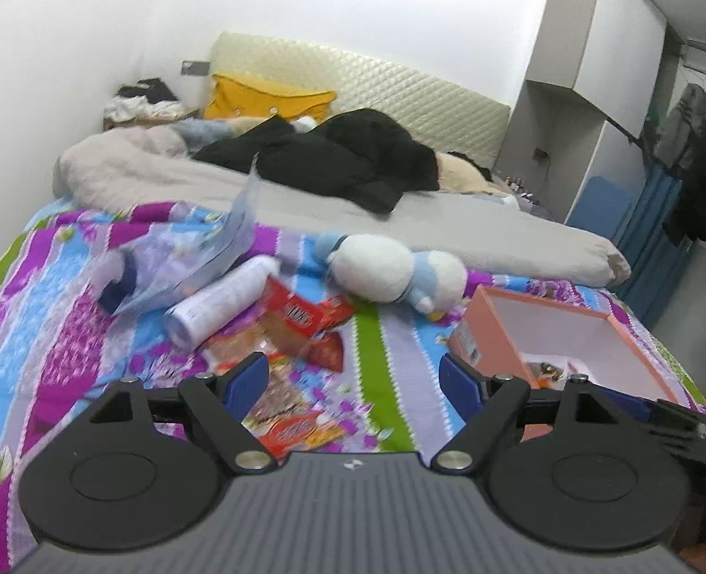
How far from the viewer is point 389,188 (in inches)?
34.88

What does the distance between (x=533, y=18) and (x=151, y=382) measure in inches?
102.55

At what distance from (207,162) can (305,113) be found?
976 mm

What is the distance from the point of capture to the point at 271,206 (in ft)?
2.183

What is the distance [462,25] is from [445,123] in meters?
0.672

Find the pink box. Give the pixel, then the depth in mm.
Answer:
(488, 321), 432 mm

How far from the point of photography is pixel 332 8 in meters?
1.427

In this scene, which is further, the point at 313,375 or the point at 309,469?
the point at 313,375

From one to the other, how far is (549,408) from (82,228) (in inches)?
26.73

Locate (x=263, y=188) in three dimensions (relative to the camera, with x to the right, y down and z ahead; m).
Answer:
(-0.195, -0.212, 0.707)

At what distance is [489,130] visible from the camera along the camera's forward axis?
1851 millimetres

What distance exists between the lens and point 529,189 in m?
2.081

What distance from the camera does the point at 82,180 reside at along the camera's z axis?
54.2 cm

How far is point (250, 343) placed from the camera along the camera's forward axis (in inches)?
16.20

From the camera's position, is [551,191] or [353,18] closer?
[353,18]

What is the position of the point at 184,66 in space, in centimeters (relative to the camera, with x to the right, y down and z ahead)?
(-97.1, -125.4, 148.4)

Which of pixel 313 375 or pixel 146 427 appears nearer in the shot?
pixel 146 427

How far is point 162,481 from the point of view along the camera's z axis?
0.158ft

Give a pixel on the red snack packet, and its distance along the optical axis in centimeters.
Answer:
(305, 314), 41.3 centimeters
